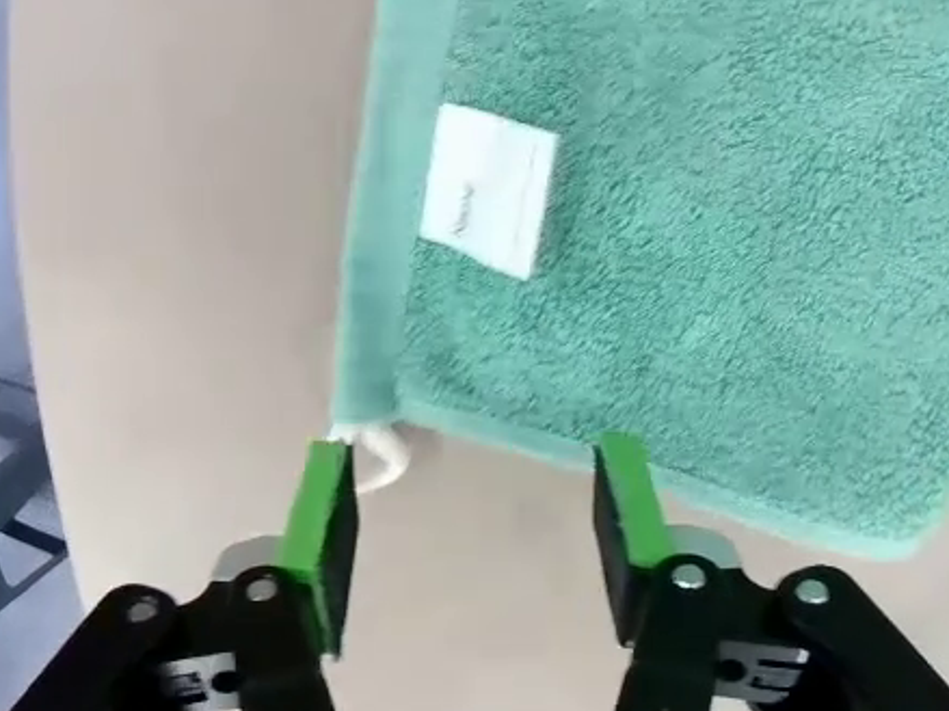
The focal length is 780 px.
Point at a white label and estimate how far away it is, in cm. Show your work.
Position in the image: (498, 189)
Endpoints: (472, 258), (501, 116)
Size in pixels = sqrt((501 - 472)^2 + (258 - 116)^2) = 145 px
True size ≈ 3.4 cm
Distance from the camera = focal length * true size / size in pixels = 780 * 3.4 / 145 = 18.3 cm
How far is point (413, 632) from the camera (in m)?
0.239
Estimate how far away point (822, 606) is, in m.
0.093
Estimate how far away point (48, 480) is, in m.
1.343
